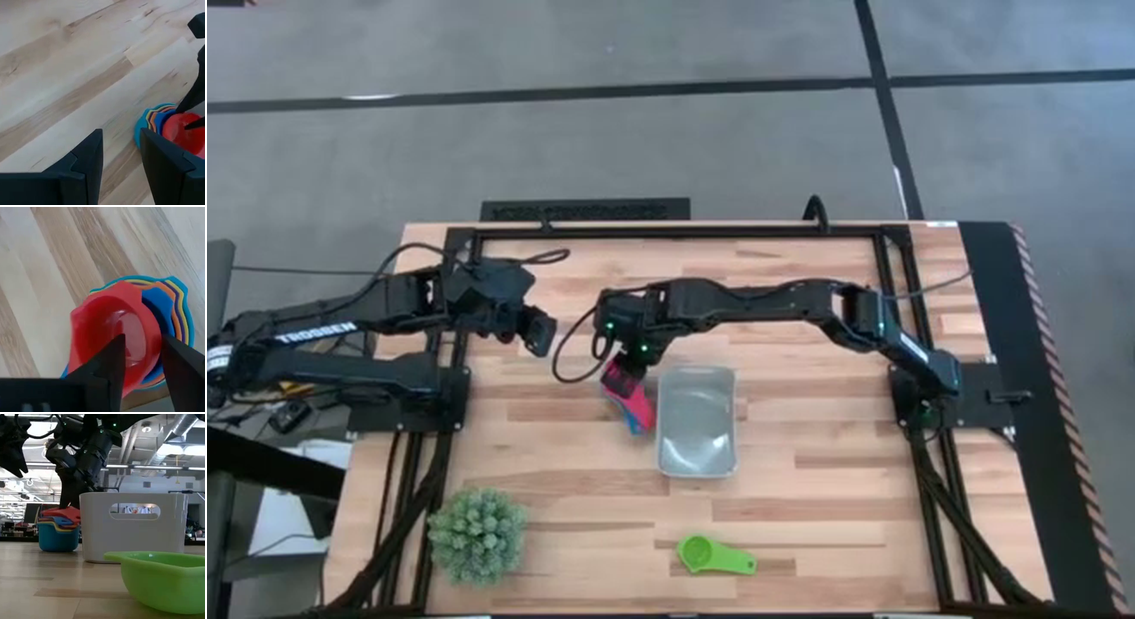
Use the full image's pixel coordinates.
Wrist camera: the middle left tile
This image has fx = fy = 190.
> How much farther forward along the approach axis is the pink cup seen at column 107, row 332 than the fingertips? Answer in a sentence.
Counting only the direction the gripper points, the pink cup seen at column 107, row 332 is ahead of the jaw tips by 0.023 m.
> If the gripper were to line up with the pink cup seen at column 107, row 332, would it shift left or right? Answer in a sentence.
In the photo, the pink cup seen at column 107, row 332 is found to the left of the gripper.
